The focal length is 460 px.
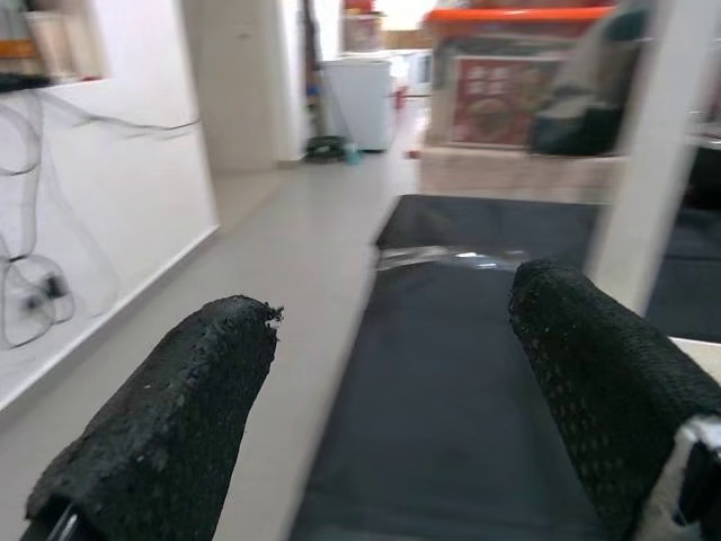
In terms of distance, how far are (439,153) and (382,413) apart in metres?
0.812

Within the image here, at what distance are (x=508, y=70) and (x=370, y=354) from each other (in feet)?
2.669

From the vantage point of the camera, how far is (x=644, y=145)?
0.288 meters

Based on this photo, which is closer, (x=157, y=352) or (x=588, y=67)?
(x=157, y=352)

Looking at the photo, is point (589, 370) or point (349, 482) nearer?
point (589, 370)

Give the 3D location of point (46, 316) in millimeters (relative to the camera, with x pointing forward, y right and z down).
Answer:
(1332, -933, 130)

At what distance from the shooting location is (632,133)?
0.298 m

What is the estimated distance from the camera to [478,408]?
1.080 ft

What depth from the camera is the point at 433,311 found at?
0.443m

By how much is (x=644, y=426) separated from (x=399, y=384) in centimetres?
30.3

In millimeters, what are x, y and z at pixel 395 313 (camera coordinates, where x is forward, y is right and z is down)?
(442, 29, 41)

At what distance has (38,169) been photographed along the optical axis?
1.264 metres

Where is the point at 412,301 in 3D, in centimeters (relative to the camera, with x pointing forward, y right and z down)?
(46.1, 4.8, 3.0)

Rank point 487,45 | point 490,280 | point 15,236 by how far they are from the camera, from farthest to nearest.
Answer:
point 15,236 → point 487,45 → point 490,280

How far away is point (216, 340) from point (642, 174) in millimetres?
307

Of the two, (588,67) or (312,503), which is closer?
(312,503)

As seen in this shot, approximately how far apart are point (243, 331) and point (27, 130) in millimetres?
1491

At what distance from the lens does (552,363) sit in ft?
0.273

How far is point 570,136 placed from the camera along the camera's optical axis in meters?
0.969

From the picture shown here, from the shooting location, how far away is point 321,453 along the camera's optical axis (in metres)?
0.302

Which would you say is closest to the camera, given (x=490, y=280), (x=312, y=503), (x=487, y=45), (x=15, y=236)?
(x=312, y=503)

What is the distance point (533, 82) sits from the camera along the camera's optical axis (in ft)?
3.159
